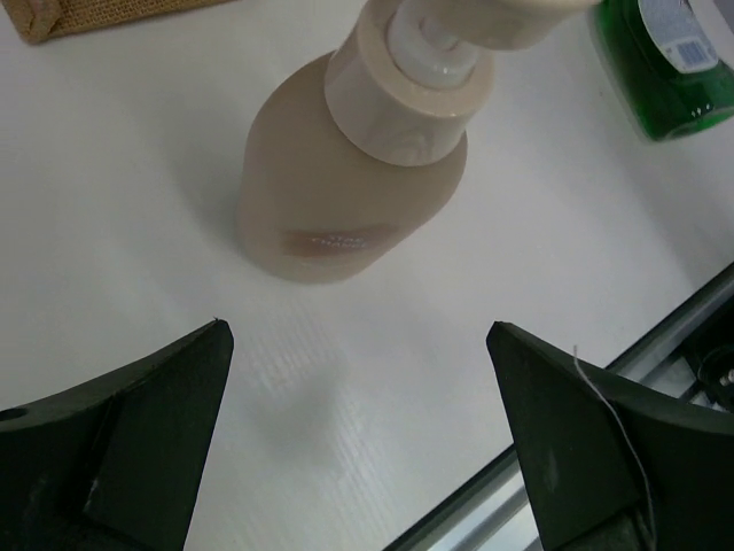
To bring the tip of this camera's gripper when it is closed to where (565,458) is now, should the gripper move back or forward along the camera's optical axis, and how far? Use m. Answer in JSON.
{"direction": "back", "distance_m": 0.051}

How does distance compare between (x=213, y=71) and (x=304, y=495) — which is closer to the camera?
(x=304, y=495)

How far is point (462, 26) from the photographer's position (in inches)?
3.50

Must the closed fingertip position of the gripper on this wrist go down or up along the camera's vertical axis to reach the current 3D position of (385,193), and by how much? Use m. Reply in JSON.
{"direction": "up", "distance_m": 0.048}

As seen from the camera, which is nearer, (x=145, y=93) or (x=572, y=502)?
(x=572, y=502)

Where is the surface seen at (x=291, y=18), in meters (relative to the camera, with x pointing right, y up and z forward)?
(-0.053, 0.179, 0.305)

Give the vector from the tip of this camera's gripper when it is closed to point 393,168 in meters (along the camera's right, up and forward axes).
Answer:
(0.010, 0.054, -0.010)

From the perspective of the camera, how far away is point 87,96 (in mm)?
249

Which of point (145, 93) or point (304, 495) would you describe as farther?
point (145, 93)

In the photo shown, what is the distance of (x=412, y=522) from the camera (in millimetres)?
251

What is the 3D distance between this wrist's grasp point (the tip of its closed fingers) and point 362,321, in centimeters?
12.0

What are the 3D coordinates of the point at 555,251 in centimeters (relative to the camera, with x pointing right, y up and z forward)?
(13.9, 2.1, 33.2)

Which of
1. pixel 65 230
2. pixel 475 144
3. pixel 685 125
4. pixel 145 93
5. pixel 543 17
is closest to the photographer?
pixel 543 17

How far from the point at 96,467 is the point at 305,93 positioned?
0.116m

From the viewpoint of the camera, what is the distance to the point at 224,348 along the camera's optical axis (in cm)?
14.6

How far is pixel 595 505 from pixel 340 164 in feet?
0.367

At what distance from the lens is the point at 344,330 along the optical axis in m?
0.265

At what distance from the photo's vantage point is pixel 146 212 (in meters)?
0.244

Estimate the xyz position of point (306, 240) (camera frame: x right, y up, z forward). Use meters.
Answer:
(-0.026, 0.017, 0.190)

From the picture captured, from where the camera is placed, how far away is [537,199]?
1.109ft

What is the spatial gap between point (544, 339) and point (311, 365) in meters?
0.165

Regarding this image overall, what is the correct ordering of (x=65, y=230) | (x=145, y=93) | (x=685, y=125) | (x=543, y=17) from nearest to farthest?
1. (x=543, y=17)
2. (x=65, y=230)
3. (x=145, y=93)
4. (x=685, y=125)

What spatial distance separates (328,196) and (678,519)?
0.414 feet

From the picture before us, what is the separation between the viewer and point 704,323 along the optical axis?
359 mm

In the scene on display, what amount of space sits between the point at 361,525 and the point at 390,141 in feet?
0.678

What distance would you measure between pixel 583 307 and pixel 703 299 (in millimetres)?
131

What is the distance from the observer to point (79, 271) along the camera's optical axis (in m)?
0.227
